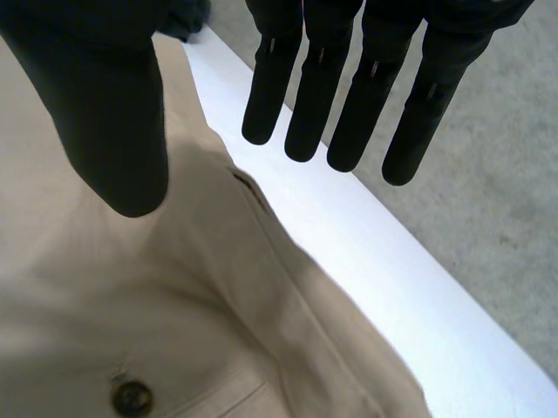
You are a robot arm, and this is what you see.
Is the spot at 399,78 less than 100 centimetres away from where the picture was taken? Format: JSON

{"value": true}

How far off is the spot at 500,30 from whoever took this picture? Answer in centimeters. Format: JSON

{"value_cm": 51.4}

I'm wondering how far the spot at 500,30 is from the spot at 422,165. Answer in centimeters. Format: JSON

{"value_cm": 22.7}

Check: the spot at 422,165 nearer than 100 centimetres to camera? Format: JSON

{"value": true}

